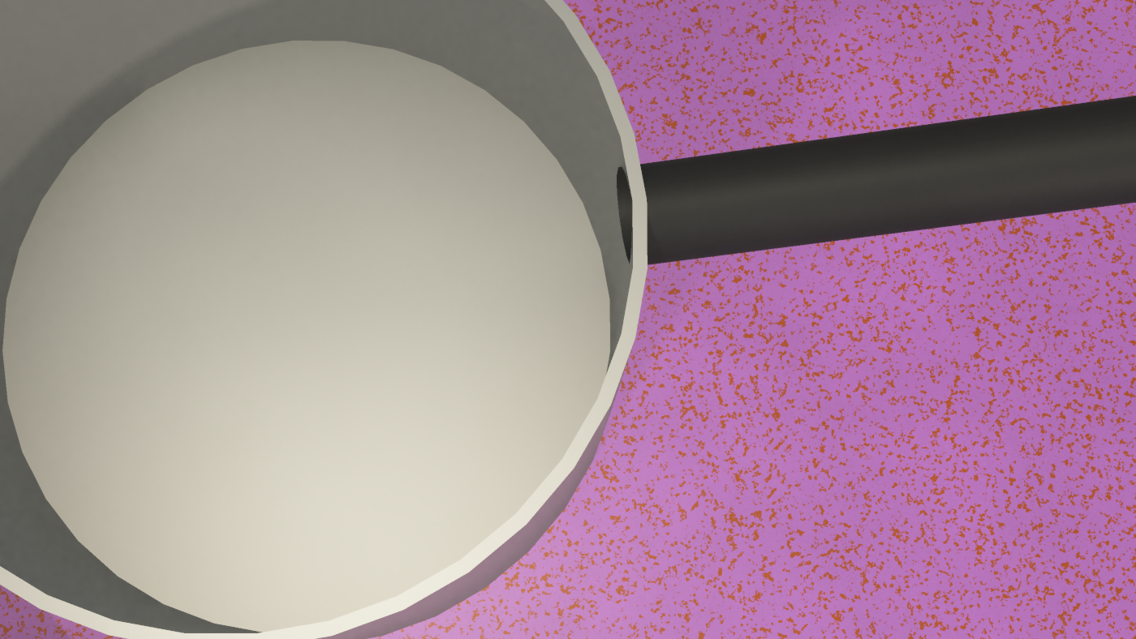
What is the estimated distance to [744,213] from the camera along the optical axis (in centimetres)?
34.2

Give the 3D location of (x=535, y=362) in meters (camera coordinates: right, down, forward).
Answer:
(-0.009, 0.011, 0.430)

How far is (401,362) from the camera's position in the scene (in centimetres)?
43.0

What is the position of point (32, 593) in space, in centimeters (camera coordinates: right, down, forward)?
(-10.6, 5.4, 32.7)

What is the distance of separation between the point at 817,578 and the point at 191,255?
18.3 centimetres

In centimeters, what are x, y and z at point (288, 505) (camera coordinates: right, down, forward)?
(-7.1, 4.8, 42.2)

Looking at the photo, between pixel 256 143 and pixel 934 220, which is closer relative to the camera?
pixel 934 220

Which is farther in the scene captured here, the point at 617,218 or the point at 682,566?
the point at 682,566

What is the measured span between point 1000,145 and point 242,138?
207mm

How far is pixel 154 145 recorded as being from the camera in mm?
443

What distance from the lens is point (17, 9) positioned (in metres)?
0.375

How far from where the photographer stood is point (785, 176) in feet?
1.117

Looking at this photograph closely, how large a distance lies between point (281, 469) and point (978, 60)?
21.8cm

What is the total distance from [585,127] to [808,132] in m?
0.086

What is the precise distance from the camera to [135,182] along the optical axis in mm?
440

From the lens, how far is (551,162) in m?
0.441

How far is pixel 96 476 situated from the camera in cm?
42.4

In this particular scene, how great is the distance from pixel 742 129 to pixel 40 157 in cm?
18.5

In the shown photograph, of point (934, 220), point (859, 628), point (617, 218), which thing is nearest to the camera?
point (934, 220)

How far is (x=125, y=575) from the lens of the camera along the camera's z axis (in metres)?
0.418

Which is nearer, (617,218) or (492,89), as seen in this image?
(617,218)

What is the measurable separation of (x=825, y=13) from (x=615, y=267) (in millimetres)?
106

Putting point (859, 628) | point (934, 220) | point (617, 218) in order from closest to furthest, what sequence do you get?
point (934, 220) → point (617, 218) → point (859, 628)
